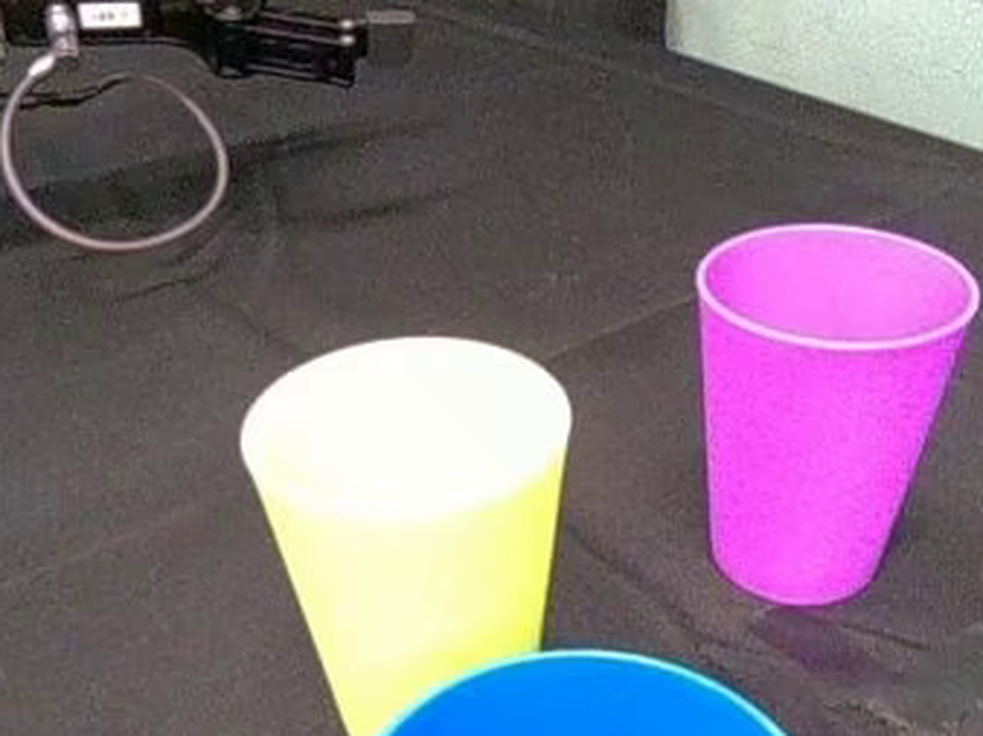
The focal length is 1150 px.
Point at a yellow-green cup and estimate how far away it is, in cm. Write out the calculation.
Position in the image: (402, 455)
Edges: (290, 573), (562, 470)
Size in the image = sqrt((562 - 290)^2 + (573 - 470)^2) = 291 px
True size: about 5.6 cm
Depth = focal length * true size / size in the image = 1150 * 5.6 / 291 = 22.1 cm
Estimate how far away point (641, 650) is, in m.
0.29
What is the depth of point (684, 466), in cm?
34.9
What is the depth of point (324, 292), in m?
0.45
